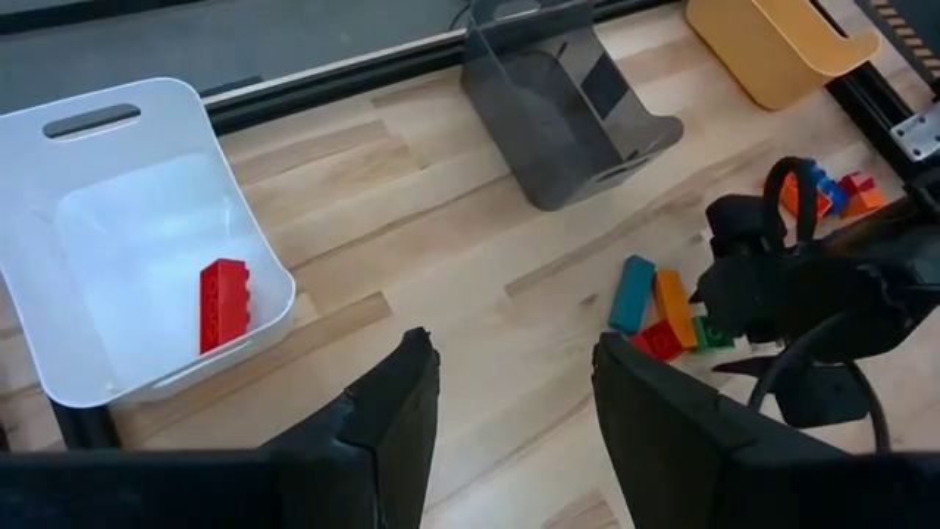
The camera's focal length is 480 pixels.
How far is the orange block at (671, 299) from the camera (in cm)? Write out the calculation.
Physical size ~ 7.1 cm
Edges: (664, 270), (682, 344)
Size in the image = sqrt((682 - 664)**2 + (344 - 270)**2) = 76 px
Depth = focal length * physical size / size in the image = 480 * 7.1 / 76 = 44.8 cm
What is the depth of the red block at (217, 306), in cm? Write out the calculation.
Physical size ~ 3.3 cm
Edges: (200, 306), (247, 306)
Size in the image = 247 - 200 = 47 px
Depth = focal length * physical size / size in the image = 480 * 3.3 / 47 = 33.7 cm
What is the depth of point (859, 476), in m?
0.041
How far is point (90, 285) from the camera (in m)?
0.342
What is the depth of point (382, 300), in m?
0.392
